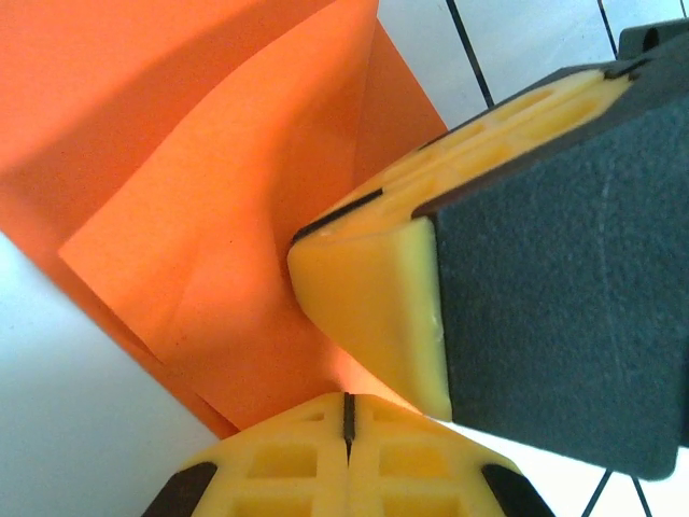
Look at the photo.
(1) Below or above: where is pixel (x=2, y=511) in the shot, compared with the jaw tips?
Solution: below
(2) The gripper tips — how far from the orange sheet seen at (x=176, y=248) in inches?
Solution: 2.0 inches
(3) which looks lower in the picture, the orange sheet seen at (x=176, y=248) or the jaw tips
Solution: the jaw tips
